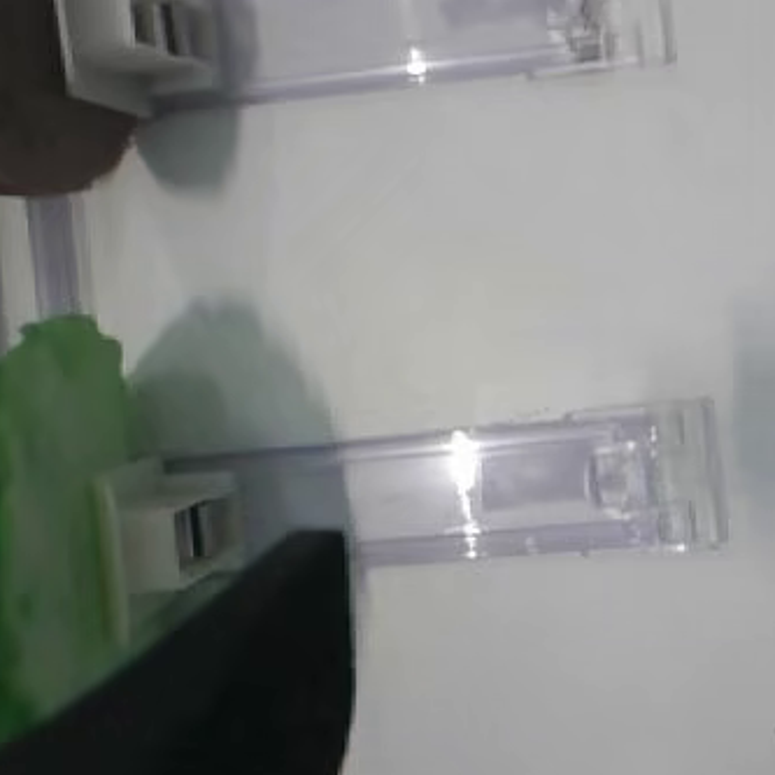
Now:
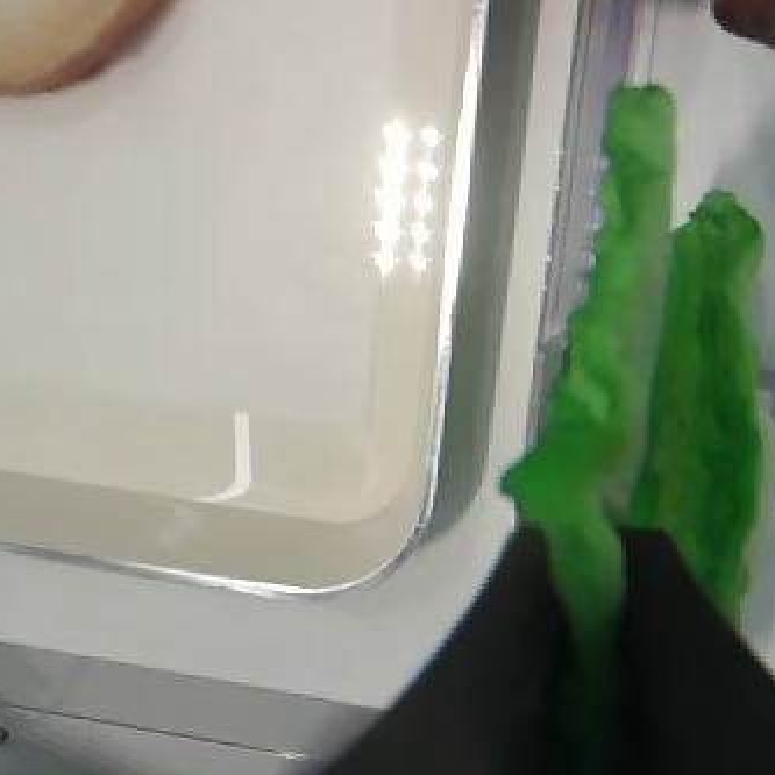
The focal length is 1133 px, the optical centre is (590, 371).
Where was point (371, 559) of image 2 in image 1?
out of view
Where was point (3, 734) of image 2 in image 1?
out of view
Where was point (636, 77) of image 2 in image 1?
[81, 236]
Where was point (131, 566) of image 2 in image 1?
out of view
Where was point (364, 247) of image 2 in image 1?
out of view
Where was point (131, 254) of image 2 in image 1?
out of view
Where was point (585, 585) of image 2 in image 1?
on the gripper
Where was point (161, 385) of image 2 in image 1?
out of view
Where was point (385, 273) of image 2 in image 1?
out of view
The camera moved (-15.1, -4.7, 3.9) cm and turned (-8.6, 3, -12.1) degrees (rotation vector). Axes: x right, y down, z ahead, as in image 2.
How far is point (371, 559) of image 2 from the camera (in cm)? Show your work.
Same point in image 1: out of view, so can't triangulate
Estimated depth: about 27.2 cm
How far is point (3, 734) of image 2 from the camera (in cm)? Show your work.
Same point in image 1: out of view, so can't triangulate
Estimated depth: about 55.0 cm
